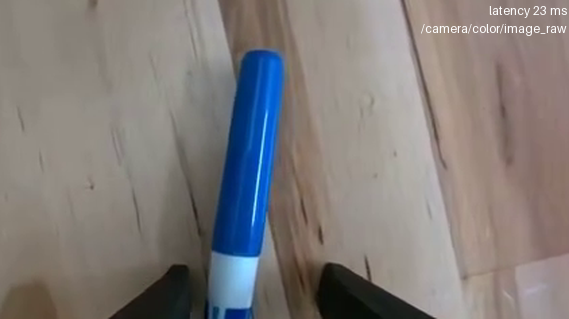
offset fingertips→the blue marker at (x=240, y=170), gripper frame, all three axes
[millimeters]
left by 6 millimeters; up by 30 millimeters; back by 4 millimeters
